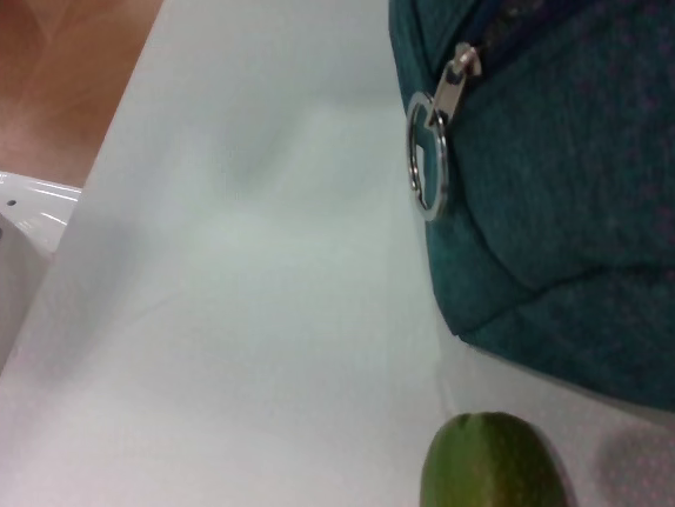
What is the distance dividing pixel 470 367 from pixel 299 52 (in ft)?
0.461

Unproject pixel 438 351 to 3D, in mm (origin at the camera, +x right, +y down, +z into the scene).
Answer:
(34, 33, 241)

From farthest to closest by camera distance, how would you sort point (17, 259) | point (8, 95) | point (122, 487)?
1. point (8, 95)
2. point (17, 259)
3. point (122, 487)

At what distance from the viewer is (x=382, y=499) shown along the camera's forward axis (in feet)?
0.738

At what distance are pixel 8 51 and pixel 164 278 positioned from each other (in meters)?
1.146

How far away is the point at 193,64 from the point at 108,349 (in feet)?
0.386

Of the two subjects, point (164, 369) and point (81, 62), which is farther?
point (81, 62)

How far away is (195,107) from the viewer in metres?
0.278

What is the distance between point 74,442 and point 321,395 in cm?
8.2

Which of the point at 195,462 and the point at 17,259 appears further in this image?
the point at 17,259

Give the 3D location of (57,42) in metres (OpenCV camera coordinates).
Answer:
(-0.476, -0.357, 1.218)

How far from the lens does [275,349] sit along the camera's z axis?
9.58 inches

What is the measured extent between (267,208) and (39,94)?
41.74 inches

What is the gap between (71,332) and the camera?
0.812ft

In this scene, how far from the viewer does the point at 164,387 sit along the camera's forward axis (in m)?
0.240

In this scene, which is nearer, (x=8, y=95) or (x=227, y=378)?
(x=227, y=378)

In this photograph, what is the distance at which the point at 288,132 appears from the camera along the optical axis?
273 millimetres

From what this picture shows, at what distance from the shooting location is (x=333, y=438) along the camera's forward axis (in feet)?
0.762

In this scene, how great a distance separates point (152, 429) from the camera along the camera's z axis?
0.235 meters

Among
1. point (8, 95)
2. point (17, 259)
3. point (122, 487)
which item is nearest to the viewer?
point (122, 487)

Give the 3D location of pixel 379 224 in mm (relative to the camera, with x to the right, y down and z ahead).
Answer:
(15, -11, 258)

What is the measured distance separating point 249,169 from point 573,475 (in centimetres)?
15.3

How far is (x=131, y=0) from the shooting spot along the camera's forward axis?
1234mm
